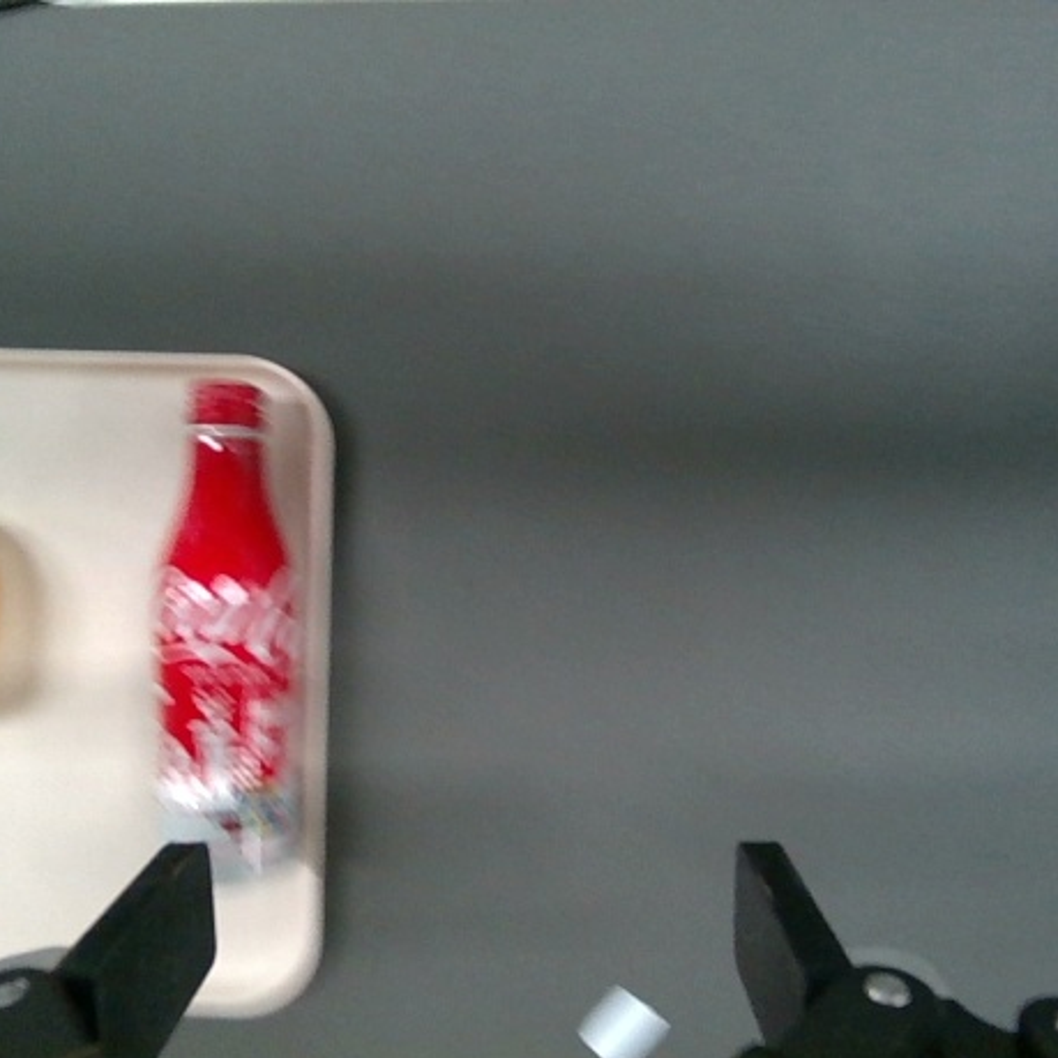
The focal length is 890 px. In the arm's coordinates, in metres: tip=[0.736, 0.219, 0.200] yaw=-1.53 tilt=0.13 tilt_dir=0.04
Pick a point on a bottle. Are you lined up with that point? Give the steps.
Bottle: pixel (229, 635)
Where the gripper would land: (501, 681)
Error right in the image ~ -0.098 m
Error up in the image ~ 0.026 m
Image right, in the arm's axes = (cos(yaw), sin(yaw)) = (cos(-1.53), sin(-1.53)) = (0.041, -0.999)
Image up, in the arm's axes = (-sin(yaw), cos(yaw)) = (0.999, 0.041)
Move = error right * image right + error up * image up = -0.098 * (0.041, -0.999) + 0.026 * (0.999, 0.041) = (0.022, 0.099) m
Goal = tip + move = (0.736, 0.219) + (0.022, 0.099) = (0.758, 0.318) m
Length of the move = sqrt(0.022**2 + 0.099**2) = 0.101 m
Lined up (within 0.02 m)? 0.101 >= 0.02, so no
